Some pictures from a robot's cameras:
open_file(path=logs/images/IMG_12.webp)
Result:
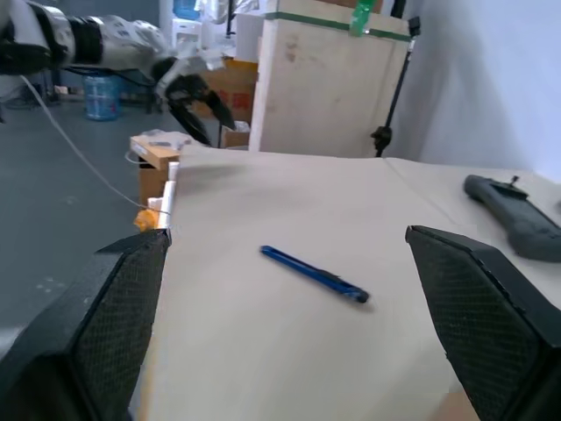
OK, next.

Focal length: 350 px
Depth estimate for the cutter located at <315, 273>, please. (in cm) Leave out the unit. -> 33.9
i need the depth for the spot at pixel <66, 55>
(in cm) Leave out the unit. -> 37.9
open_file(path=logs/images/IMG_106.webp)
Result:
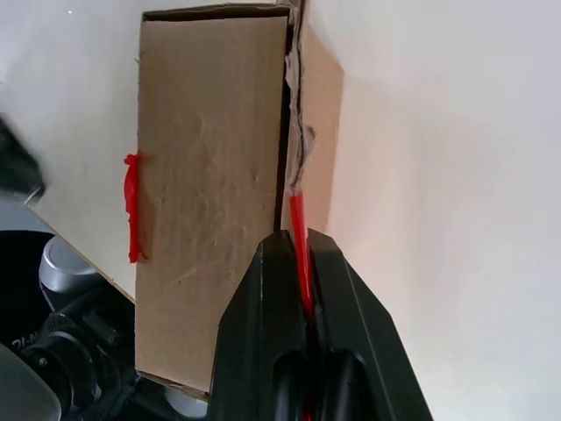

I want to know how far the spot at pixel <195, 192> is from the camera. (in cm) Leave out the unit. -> 10.9
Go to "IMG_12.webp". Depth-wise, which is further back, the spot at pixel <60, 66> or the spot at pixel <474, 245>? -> spot at pixel <60, 66>
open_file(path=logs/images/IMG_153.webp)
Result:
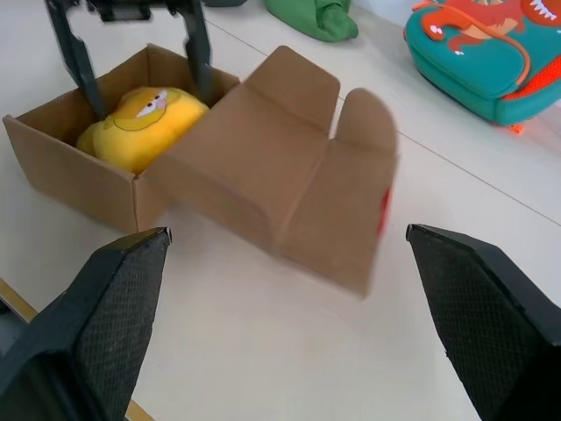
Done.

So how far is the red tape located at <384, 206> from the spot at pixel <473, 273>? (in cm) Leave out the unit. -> 18.2
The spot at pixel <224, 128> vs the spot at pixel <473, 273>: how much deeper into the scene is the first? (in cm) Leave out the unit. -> 16.9
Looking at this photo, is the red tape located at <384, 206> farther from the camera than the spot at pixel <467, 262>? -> yes
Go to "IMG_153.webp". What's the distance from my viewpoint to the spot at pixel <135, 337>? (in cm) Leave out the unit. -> 7.4
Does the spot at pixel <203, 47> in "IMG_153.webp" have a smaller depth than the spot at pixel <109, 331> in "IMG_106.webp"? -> yes
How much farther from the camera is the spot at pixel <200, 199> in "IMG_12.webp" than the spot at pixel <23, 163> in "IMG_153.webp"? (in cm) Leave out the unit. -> 23.2
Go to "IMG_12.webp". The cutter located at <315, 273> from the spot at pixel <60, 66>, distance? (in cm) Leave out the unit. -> 36.9
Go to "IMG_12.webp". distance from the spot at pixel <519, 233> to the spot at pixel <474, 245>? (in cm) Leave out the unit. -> 45.8
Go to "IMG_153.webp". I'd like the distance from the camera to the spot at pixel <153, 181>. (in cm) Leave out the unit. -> 21.0
